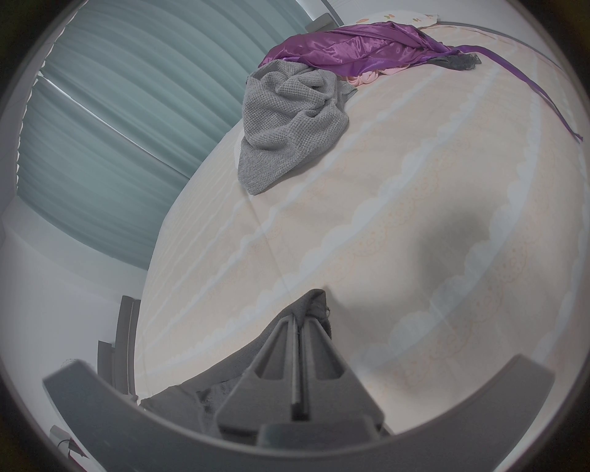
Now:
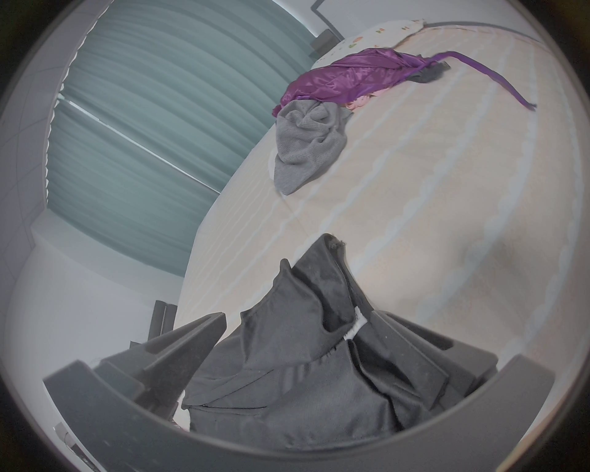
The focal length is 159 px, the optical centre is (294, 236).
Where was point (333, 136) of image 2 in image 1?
[331, 111]
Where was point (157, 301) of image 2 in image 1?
[123, 297]
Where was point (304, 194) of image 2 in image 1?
[279, 197]
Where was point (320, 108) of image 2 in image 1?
[313, 74]
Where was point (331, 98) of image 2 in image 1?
[329, 67]
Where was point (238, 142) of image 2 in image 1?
[213, 124]
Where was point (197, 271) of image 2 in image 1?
[155, 275]
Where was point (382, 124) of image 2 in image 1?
[405, 105]
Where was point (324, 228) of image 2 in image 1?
[310, 269]
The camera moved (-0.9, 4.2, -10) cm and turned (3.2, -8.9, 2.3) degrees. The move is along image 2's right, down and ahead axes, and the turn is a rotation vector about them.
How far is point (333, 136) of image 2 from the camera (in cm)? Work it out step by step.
Match in image 1: (331, 111)
Lens distortion: too large to triangulate
Depth by eye ≈ 25.0 cm
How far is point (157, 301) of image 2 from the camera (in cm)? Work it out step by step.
Match in image 1: (123, 297)
Lens distortion: too large to triangulate
Depth by eye ≈ 167.7 cm
